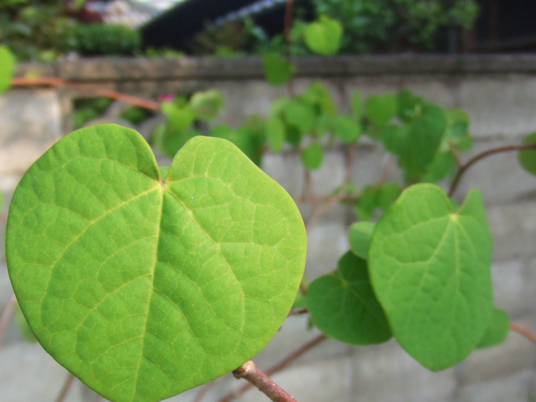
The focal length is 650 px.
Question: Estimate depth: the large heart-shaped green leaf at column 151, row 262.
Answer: 7.5in or so.

